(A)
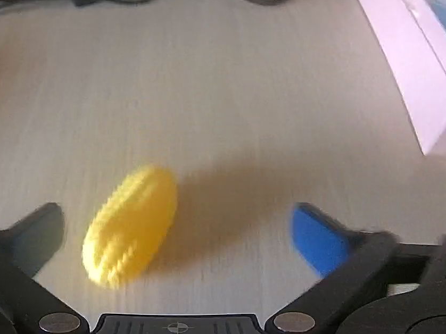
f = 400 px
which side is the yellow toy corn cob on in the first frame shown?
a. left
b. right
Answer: a
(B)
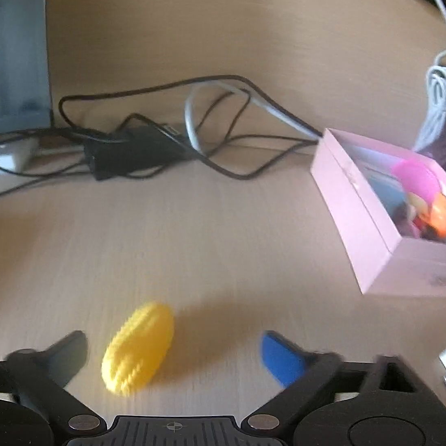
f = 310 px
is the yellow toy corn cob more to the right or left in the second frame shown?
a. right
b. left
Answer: b
